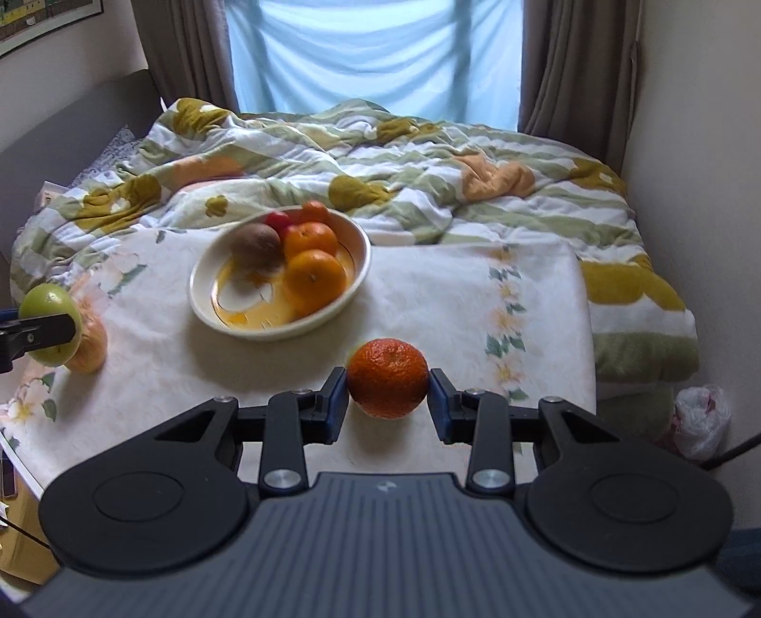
Between the bowl at (350, 235) and the tangerine at (315, 277), which is at greater depth?
The bowl
Could you tell me the width of the tangerine at (315, 277) (millimeters)?
58 mm
Please determine how far apart the bowl at (350, 235) and the tangerine at (315, 277) are. Give it in millimeters.
102 mm
